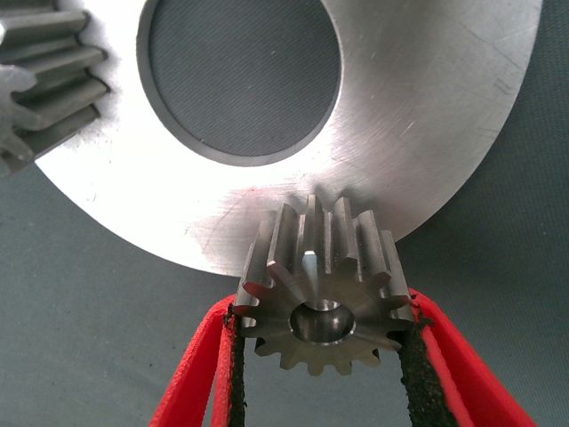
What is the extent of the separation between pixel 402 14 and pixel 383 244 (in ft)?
0.174

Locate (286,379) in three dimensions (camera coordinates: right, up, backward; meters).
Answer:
(-0.002, -0.084, -0.167)

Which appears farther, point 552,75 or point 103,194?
point 103,194

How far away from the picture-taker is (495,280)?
124mm

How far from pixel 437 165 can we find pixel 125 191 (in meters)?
0.093

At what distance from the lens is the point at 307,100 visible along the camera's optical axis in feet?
0.295

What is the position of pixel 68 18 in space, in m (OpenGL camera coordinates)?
(-0.049, 0.043, -0.076)

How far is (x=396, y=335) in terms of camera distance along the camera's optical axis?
8.4cm

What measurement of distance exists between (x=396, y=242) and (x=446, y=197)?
0.95 inches

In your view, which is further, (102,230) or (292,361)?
(102,230)

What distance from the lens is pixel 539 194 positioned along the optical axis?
10.3 centimetres

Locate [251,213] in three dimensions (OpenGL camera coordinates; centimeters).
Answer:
(-1.2, -0.1, -10.5)

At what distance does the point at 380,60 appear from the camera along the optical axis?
82mm

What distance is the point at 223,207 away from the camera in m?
0.104

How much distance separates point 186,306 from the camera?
14.2 centimetres

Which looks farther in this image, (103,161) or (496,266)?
(496,266)

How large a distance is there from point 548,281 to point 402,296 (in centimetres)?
8.4

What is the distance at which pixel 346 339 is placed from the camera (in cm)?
8.4

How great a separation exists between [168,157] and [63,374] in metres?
0.156

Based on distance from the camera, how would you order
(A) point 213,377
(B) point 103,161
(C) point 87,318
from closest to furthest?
(A) point 213,377, (B) point 103,161, (C) point 87,318

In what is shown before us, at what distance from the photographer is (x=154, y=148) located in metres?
0.096

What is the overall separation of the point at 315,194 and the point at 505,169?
0.184 ft

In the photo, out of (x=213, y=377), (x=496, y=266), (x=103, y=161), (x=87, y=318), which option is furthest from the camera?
(x=87, y=318)
